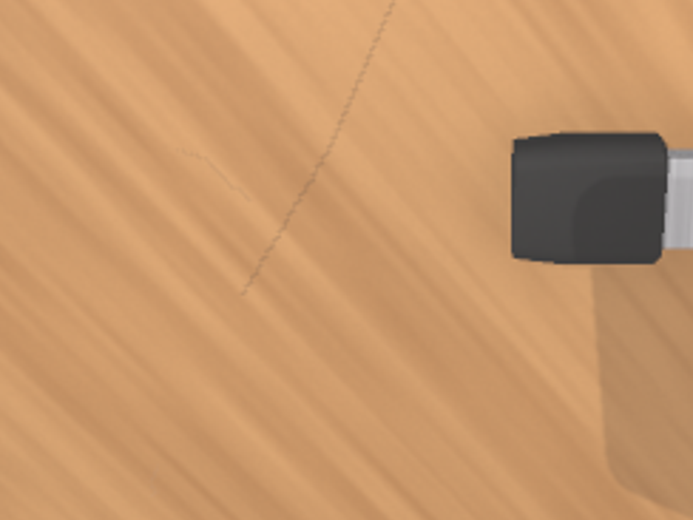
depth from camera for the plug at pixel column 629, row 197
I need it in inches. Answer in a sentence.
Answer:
The plug at pixel column 629, row 197 is at a depth of 4.7 inches.
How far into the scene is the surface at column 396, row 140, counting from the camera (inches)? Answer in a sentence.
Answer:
From where the picture was taken, the surface at column 396, row 140 is about 5.0 inches away.
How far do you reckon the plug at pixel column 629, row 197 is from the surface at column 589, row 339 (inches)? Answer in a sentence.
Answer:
As the crow flies, the plug at pixel column 629, row 197 to the surface at column 589, row 339 is 1.0 inches.
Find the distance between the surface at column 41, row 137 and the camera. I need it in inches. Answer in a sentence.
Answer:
From the viewpoint of this photo, the surface at column 41, row 137 is 5.2 inches away.
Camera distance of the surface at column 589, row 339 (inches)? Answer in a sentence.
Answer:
The surface at column 589, row 339 sits 5.3 inches from the camera.
